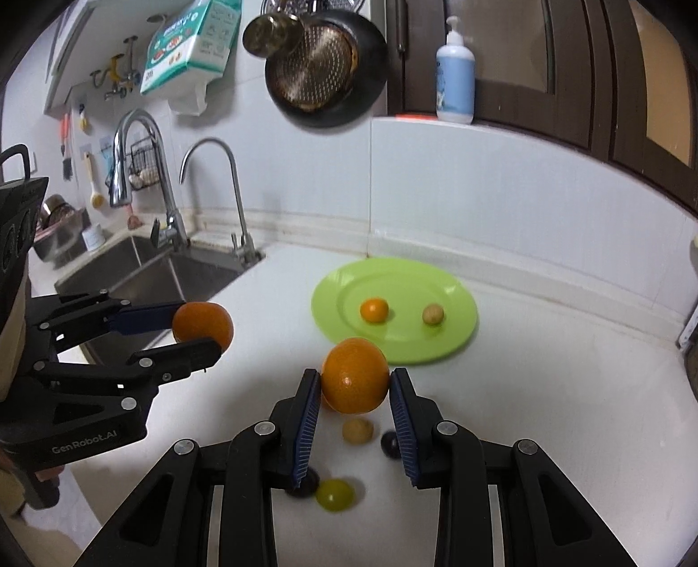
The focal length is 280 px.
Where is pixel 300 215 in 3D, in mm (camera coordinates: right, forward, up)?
(-96, 535, 136)

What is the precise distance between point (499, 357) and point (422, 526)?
212mm

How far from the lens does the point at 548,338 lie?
304 millimetres

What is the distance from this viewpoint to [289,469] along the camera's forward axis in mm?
61

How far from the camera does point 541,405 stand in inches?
8.74

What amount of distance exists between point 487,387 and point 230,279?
443 millimetres

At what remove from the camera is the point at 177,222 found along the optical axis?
585mm

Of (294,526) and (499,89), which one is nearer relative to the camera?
(294,526)

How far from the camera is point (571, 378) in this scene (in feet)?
0.798

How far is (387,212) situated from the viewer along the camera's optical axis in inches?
17.83

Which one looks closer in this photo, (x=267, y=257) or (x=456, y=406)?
(x=456, y=406)

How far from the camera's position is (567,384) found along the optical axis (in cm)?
23.8

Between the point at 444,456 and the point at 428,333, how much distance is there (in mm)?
264

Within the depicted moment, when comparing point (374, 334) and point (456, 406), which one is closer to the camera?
point (456, 406)

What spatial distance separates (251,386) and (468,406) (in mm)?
224

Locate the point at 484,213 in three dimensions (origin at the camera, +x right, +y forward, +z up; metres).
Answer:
(0.206, 0.378, 0.111)

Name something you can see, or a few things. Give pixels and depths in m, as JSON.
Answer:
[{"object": "steel sink", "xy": [172, 272], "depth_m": 0.537}, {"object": "green plate", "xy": [333, 303], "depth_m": 0.363}, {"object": "small orange fruit", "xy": [374, 311], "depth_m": 0.326}, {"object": "dark fruit", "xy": [389, 442], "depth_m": 0.194}, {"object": "green fruit", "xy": [336, 496], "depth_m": 0.154}, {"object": "curved faucet", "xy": [236, 189], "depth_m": 0.443}]

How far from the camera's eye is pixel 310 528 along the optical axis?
0.146 m
